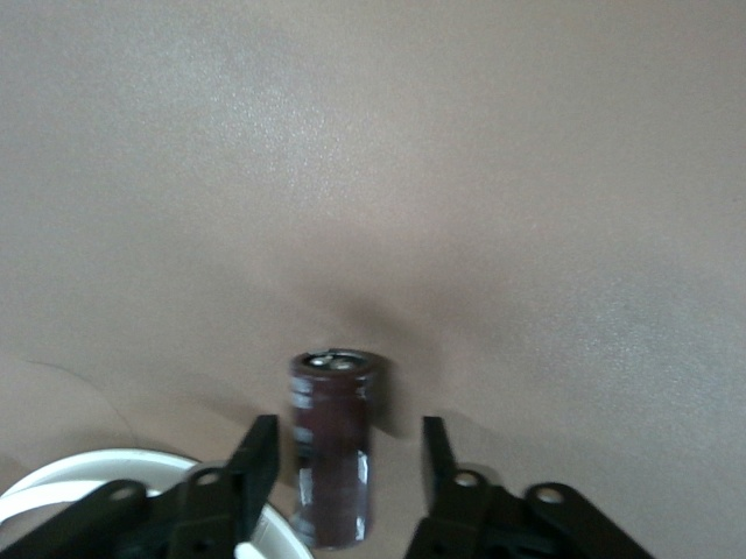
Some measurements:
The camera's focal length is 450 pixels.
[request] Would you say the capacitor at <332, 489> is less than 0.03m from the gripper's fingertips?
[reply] Yes
